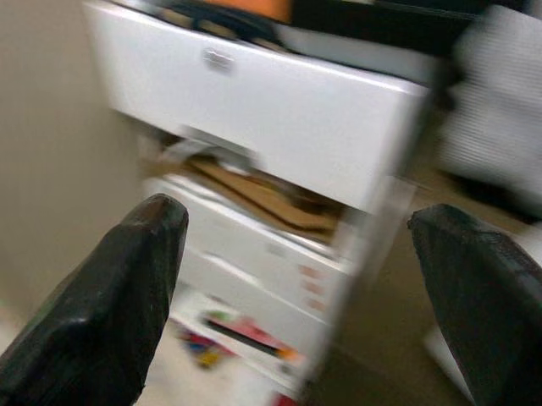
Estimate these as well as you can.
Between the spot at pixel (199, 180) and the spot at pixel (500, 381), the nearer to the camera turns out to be the spot at pixel (500, 381).
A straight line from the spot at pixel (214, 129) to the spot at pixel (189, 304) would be 58.8 cm long.
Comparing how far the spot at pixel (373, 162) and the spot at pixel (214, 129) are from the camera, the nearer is the spot at pixel (373, 162).
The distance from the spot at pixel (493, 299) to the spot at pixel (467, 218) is 2.3 cm.
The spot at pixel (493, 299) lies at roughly 6.6 cm from the camera.
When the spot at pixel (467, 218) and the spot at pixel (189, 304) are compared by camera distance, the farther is the spot at pixel (189, 304).
